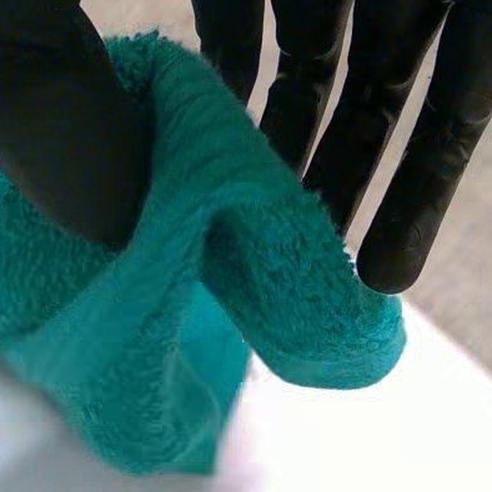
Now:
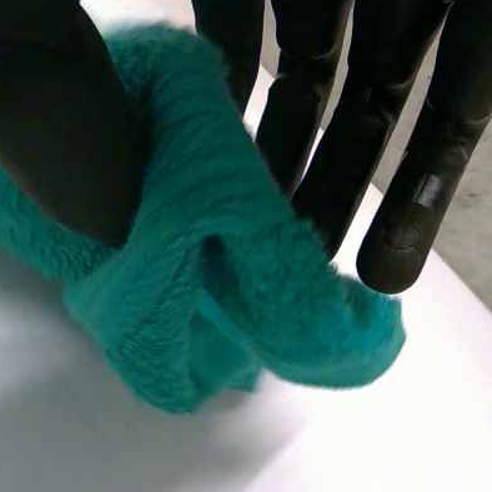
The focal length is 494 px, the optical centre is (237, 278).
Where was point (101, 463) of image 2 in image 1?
out of view
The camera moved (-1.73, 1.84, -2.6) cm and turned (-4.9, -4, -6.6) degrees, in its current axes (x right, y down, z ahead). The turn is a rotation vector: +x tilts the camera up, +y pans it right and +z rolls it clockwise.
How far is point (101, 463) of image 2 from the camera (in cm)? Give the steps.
In image 1: out of view, so can't triangulate
Estimated depth ≈ 18.2 cm
